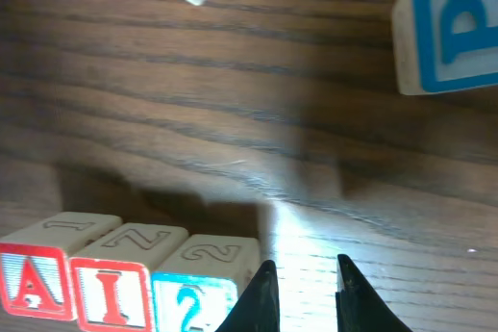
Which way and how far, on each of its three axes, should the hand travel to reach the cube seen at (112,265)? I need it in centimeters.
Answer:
6.1 left / 0.1 up / 0.8 forward
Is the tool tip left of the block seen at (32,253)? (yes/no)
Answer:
no
